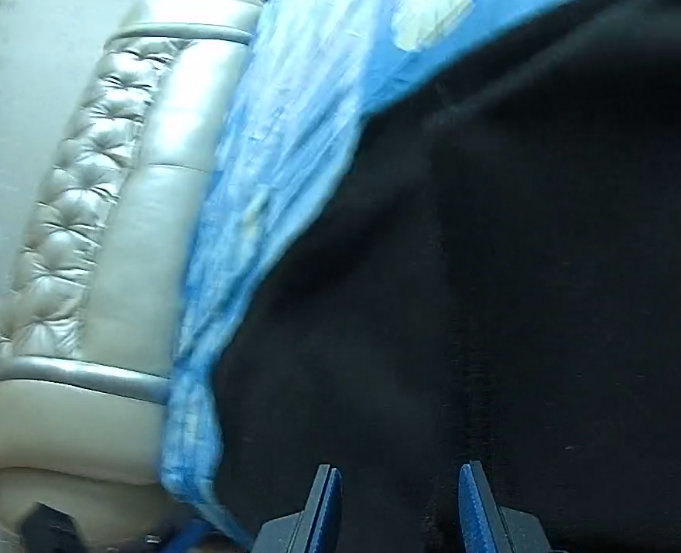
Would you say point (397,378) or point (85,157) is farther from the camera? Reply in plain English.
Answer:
Of point (397,378) and point (85,157), the one sitting further away is point (85,157).
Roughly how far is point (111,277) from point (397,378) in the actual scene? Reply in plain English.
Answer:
Taking depth into account, point (111,277) and point (397,378) are 117.8 centimetres apart.
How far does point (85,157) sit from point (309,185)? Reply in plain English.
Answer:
The vector from point (309,185) to point (85,157) has a length of 123.3 centimetres.
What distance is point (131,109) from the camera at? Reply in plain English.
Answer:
The distance from the camera to point (131,109) comes out to 141.9 centimetres.
